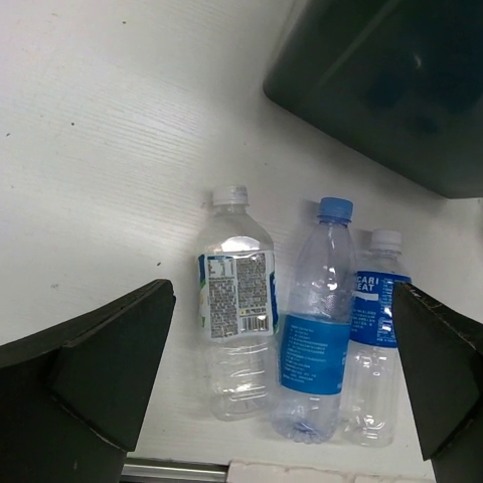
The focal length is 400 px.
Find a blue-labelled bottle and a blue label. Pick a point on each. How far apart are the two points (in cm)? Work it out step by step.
Blue-labelled bottle: at (372, 377), depth ≈ 38.0 cm
Blue label: at (314, 344), depth ≈ 34.9 cm
Difference across the image ≈ 7.1 cm
Depth difference = 38.0 − 34.9 = 3.1 cm
Total distance = √(difference across the image² + depth difference²) = √(7.1² + 3.1²) = 7.7 cm
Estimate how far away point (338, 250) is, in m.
0.377
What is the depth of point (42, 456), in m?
0.076
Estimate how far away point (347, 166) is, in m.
0.426
